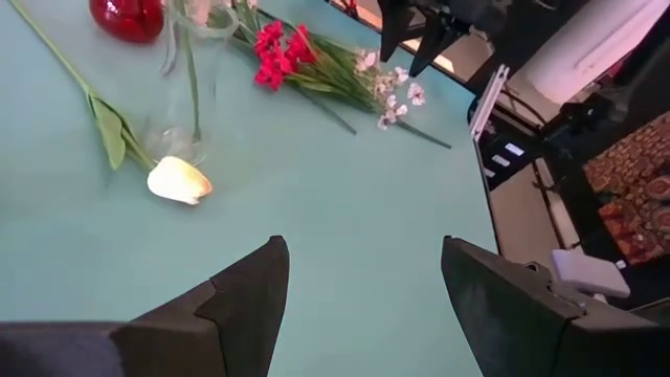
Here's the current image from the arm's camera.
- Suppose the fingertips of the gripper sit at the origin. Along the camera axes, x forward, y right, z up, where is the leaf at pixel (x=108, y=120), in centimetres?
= (17.9, -20.7, 8.0)
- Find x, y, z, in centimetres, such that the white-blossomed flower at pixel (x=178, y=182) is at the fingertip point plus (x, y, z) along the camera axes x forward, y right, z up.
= (16.7, -14.0, 2.6)
